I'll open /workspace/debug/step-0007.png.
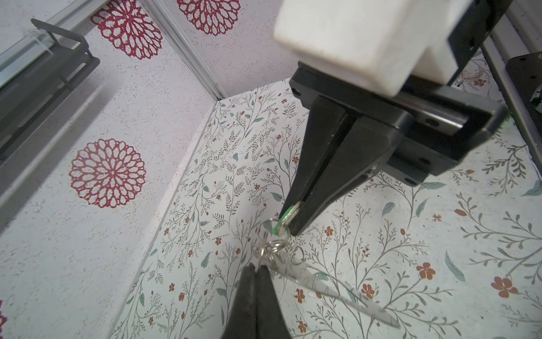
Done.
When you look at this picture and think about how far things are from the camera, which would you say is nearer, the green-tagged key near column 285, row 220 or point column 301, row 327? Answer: The green-tagged key near column 285, row 220.
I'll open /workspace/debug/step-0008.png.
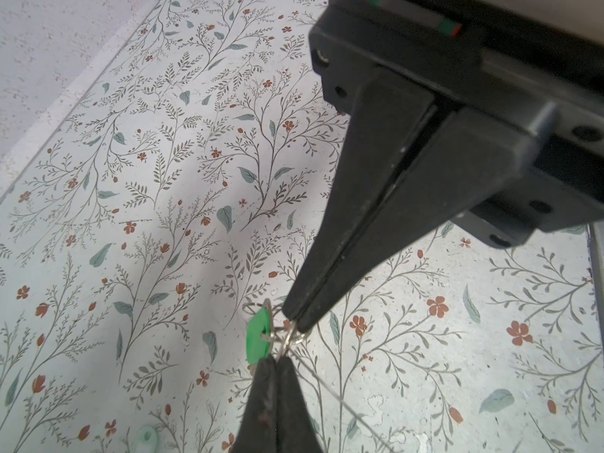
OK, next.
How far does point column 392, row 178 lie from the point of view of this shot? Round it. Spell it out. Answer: Eight centimetres.
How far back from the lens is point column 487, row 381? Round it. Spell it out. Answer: Twenty-three centimetres.
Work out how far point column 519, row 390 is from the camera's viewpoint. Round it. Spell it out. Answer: Twenty-two centimetres.
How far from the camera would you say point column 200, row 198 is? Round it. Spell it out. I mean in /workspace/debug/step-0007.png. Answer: Fifty-three centimetres.
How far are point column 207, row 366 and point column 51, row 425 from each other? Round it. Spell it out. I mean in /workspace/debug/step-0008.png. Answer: Sixteen centimetres.
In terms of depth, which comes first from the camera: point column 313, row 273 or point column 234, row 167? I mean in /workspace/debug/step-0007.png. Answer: Point column 313, row 273.
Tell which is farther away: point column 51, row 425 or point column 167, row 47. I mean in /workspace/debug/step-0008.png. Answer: Point column 167, row 47.
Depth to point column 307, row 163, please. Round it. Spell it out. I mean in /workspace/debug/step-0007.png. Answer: Eleven centimetres.
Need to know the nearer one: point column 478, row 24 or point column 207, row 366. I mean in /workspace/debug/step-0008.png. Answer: Point column 478, row 24.
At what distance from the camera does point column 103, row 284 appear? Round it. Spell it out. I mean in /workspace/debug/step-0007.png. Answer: Forty-eight centimetres.
